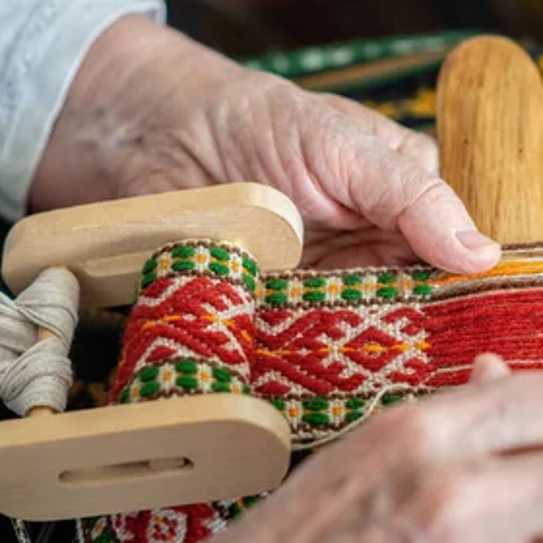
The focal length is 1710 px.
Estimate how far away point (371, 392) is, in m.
0.505
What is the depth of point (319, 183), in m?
0.549
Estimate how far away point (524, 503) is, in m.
0.428
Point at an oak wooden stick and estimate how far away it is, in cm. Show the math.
Pixel: (499, 140)
Opposite edges: (474, 37), (524, 241)
Apparent size = sqrt((524 - 474)**2 + (241 - 37)**2) = 210 px
Actual size ~ 6.8 cm
Distance = focal length * actual size / apparent size = 1710 * 6.8 / 210 = 55.4 cm
